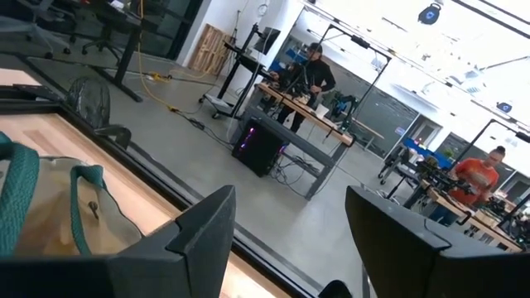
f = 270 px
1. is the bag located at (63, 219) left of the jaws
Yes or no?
yes
